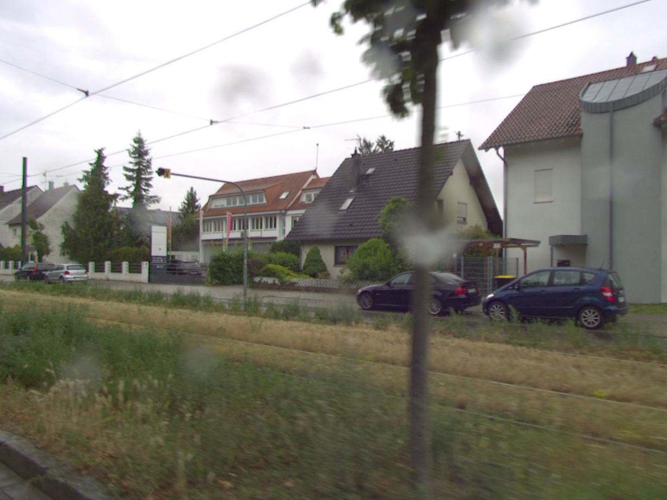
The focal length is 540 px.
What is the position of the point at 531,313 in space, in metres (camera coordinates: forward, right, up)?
(15.02, 5.51, -1.72)

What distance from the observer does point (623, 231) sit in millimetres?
20729

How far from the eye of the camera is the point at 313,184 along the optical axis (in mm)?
68275

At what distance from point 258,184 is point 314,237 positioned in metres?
43.5

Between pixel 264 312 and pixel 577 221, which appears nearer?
pixel 264 312

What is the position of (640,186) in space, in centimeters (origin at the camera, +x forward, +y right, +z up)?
(2054, 1172, 236)

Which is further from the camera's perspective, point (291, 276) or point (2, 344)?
point (291, 276)

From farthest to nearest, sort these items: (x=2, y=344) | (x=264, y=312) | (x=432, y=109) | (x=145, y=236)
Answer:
(x=145, y=236) > (x=264, y=312) > (x=2, y=344) > (x=432, y=109)

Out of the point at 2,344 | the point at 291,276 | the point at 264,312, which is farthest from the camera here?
the point at 291,276

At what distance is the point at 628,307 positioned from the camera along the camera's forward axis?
1456 cm

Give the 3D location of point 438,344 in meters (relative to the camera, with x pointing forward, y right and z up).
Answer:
(10.34, 2.01, -1.75)

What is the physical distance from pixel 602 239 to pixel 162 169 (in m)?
18.0

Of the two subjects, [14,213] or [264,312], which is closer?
[264,312]

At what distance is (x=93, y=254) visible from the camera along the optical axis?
44.4 metres

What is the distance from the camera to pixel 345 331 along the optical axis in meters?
12.1

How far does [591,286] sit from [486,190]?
21808 mm

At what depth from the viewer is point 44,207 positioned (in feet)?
224

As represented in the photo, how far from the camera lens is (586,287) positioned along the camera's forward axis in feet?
46.4

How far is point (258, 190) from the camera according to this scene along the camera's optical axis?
72784 mm

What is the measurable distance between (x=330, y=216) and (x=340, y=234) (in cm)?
254

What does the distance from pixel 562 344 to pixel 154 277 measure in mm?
34483

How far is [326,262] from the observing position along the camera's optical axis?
33.4 metres

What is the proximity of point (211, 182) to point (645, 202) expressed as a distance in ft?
58.0
